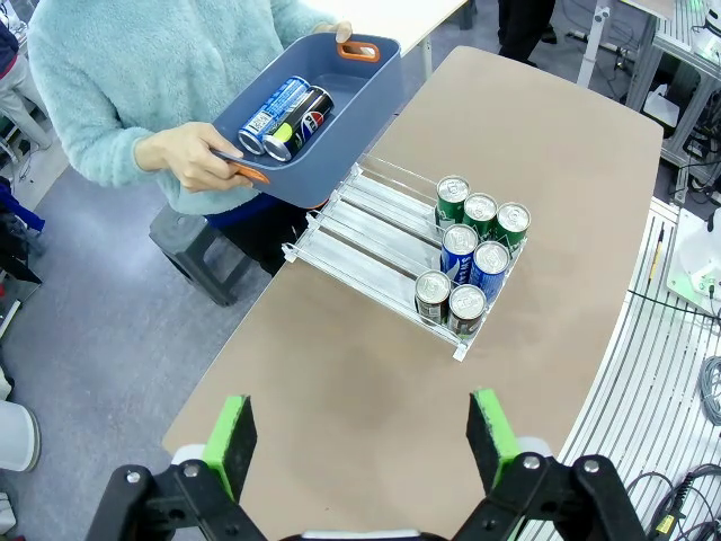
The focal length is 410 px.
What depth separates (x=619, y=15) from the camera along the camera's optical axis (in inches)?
90.53

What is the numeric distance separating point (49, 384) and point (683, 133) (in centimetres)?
356.7

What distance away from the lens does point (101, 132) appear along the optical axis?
0.53m

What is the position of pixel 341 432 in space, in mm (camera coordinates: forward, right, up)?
(625, -33, -258)

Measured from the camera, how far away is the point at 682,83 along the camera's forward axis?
4.883 feet

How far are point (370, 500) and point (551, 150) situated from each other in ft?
2.52

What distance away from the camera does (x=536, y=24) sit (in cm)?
165.7

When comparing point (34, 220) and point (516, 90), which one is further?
point (34, 220)

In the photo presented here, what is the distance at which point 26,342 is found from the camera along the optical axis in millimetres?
1890

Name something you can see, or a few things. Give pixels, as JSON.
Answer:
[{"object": "bin", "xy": [344, 107]}]

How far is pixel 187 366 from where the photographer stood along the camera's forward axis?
5.522 ft

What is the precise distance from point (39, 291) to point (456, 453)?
2676 millimetres

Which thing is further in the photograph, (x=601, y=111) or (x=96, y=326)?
(x=96, y=326)

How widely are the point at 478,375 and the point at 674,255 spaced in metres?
0.60

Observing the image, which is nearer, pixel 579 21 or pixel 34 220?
pixel 34 220

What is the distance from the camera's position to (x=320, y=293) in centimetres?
72.9

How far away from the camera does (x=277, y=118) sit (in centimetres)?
55.2

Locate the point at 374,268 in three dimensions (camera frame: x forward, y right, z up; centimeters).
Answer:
(72.6, 2.3, 0.9)
